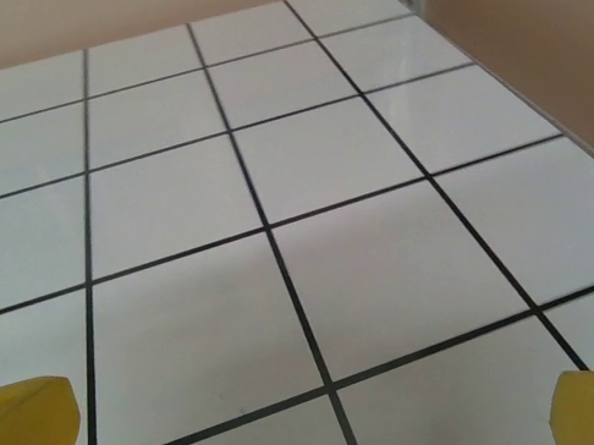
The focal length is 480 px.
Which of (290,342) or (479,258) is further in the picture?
(479,258)

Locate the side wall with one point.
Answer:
(572, 59)

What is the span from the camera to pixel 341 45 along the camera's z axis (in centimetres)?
40.6

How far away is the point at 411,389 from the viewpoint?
0.20 m

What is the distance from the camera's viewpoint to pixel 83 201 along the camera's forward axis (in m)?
0.30

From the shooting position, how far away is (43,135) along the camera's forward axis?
364 millimetres

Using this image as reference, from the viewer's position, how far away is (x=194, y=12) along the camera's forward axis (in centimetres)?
48.6

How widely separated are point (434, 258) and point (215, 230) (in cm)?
12.0

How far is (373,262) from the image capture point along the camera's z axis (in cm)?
24.6

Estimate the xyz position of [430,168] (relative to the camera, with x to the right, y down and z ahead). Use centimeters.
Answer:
(8.0, -3.3, 28.9)

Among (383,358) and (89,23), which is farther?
(89,23)

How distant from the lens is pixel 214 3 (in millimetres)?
486

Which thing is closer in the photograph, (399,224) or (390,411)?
(390,411)

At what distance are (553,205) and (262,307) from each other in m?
0.16

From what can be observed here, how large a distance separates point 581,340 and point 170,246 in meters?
0.21

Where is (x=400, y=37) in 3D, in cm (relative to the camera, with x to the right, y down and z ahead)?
(8.7, -15.6, 40.5)

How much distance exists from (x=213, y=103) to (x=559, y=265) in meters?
0.26

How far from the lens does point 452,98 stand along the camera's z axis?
337 mm
